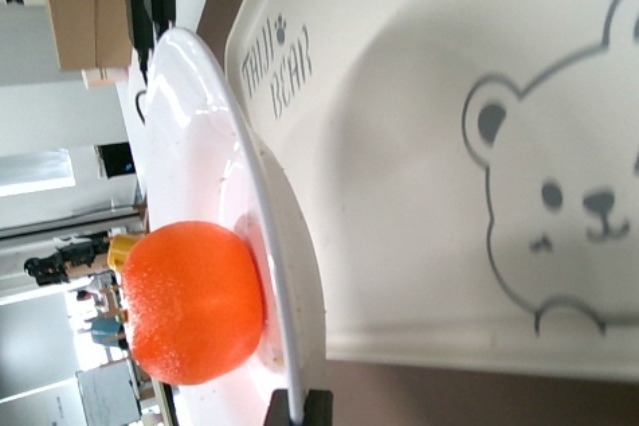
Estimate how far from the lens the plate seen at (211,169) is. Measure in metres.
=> 0.255 m.
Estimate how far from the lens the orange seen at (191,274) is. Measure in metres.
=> 0.218 m.
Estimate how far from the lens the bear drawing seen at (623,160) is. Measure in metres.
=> 0.157 m.
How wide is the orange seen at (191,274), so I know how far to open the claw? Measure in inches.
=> 2.2 in.
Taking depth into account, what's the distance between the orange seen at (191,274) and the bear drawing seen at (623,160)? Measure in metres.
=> 0.165 m.
